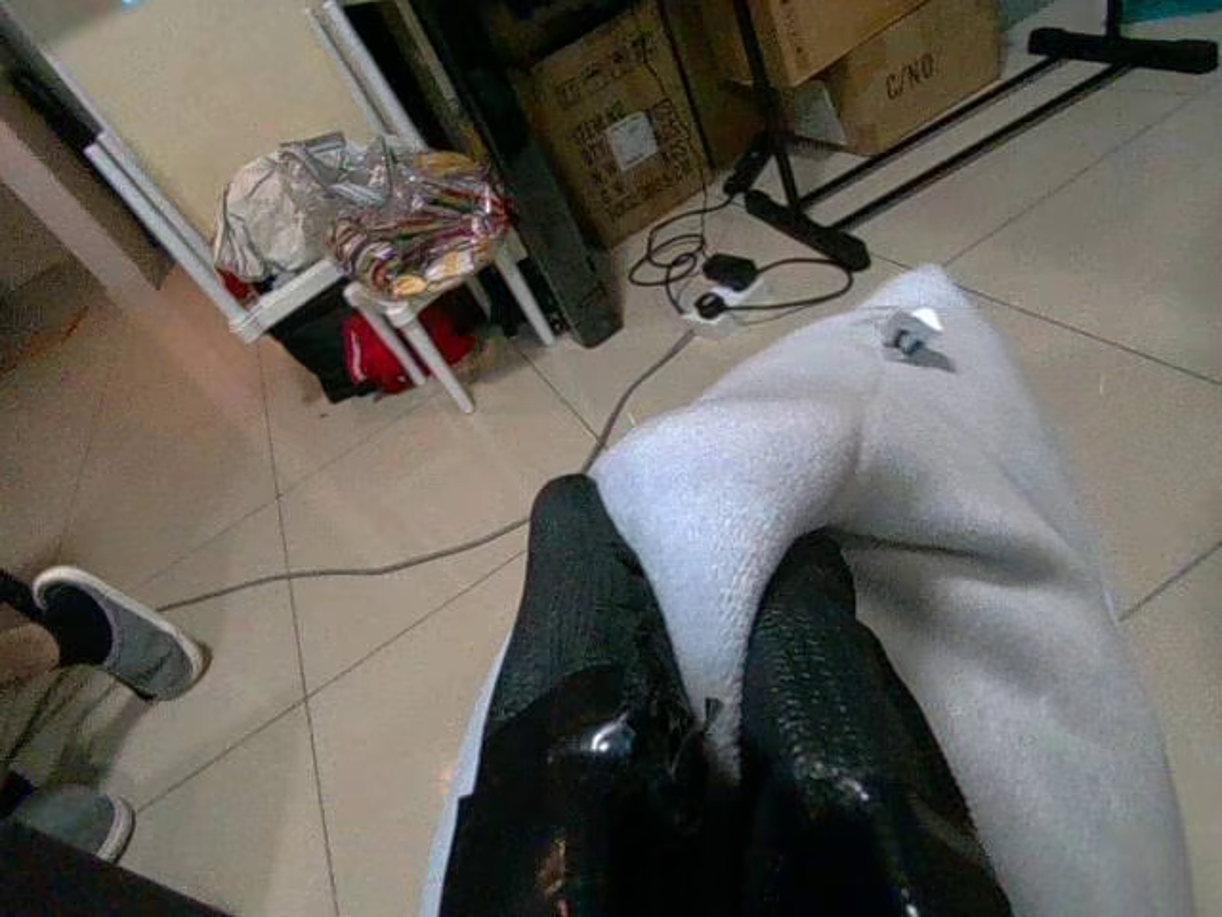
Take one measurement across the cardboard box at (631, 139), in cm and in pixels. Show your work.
Real size ≈ 34.8 cm
Opposite edges: (581, 41), (667, 209)
Size in pixels = √((667 − 581)² + (209 − 41)²) = 189 px
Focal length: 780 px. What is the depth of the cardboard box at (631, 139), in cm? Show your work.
Distance = focal length × real size ÷ size in pixels = 780 × 34.8 ÷ 189 = 143.6 cm
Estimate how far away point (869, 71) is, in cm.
132.2
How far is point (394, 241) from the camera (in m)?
1.187
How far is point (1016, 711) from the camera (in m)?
0.098
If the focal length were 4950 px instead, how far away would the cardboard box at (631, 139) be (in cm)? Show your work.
Distance = focal length × real size ÷ size in pixels = 4950 × 34.8 ÷ 189 = 911.4 cm
